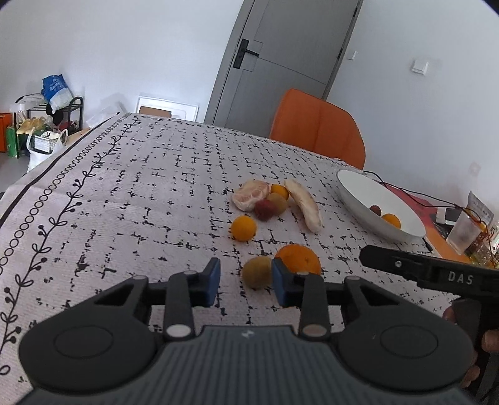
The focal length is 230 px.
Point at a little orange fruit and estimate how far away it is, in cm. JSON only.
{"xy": [390, 218], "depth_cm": 31.7}
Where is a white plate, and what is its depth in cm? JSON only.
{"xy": [370, 196], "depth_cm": 43.6}
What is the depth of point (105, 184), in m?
0.22
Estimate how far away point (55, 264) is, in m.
0.13
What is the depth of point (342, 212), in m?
0.35
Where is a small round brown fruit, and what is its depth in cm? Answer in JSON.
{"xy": [257, 270], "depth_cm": 17.4}
